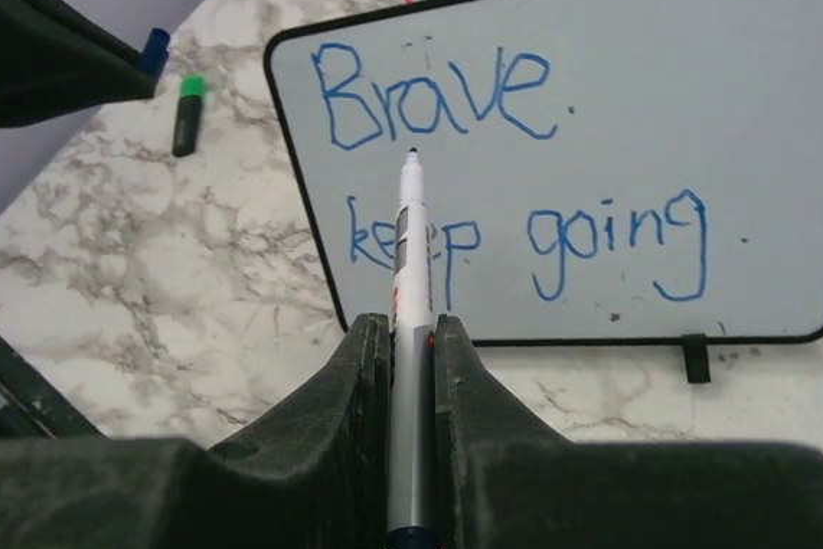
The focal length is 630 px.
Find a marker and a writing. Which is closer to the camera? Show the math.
Marker: at (186, 127), depth ~ 64.1 cm
Writing: at (415, 105), depth ~ 34.7 cm
Comparison: 34.7 < 64.1
Answer: writing
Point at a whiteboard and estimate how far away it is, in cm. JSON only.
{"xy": [616, 95], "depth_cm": 31.2}
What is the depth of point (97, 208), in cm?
64.0
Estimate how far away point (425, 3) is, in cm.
32.2
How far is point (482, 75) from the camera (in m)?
0.33
